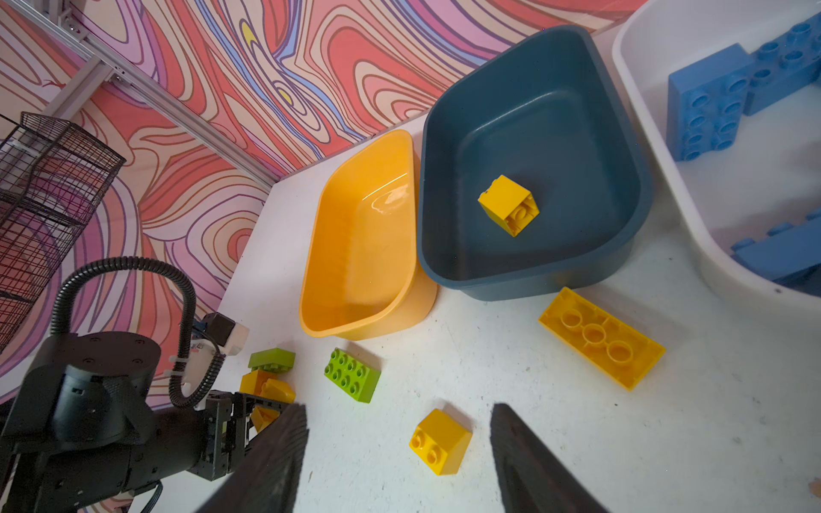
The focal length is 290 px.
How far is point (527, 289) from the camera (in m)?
0.216
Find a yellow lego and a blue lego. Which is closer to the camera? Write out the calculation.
Yellow lego: pixel (509, 204), depth ≈ 25.8 cm
Blue lego: pixel (708, 86), depth ≈ 17.3 cm
Compare the depths: 17.3 < 25.8
Closer to the camera: blue lego
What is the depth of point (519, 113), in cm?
33.6
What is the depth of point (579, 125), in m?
0.284
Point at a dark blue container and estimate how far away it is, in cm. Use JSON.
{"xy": [531, 122], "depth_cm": 32.3}
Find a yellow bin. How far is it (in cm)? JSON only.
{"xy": [369, 291], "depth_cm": 36.9}
